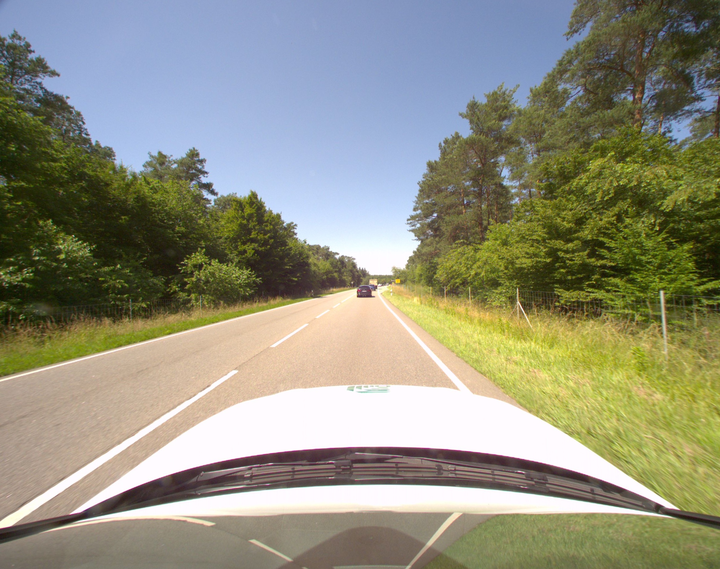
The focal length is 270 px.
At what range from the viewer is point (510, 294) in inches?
731

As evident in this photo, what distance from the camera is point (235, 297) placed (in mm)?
22857

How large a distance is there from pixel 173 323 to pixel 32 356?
5.62 meters

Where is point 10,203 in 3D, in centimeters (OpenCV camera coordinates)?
(-1384, -305, 1053)

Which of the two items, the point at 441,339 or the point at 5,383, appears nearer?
the point at 5,383

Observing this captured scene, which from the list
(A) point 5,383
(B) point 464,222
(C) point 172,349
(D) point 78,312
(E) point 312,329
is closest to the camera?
(A) point 5,383

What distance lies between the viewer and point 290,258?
34292 mm

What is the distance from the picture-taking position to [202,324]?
35.8 ft

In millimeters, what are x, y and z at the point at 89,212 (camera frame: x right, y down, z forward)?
(-17999, -4509, 17585)

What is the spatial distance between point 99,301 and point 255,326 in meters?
8.05

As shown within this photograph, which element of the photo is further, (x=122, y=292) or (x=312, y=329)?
(x=122, y=292)

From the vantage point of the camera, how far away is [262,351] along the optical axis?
6.32 meters

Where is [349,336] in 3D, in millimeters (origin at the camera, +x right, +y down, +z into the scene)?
(-464, 1594, 8104)

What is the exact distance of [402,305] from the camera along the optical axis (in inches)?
721

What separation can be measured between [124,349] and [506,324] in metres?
10.1

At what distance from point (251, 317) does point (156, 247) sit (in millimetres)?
14260

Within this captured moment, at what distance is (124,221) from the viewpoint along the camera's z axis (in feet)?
65.0

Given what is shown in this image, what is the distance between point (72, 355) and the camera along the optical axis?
6.19 m

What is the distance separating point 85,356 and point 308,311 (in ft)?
35.1

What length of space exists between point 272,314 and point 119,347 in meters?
7.58

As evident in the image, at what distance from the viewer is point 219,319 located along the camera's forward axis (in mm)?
12274

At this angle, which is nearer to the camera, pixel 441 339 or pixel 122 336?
pixel 441 339

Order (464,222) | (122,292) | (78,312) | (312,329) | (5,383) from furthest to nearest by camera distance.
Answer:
1. (464,222)
2. (122,292)
3. (78,312)
4. (312,329)
5. (5,383)
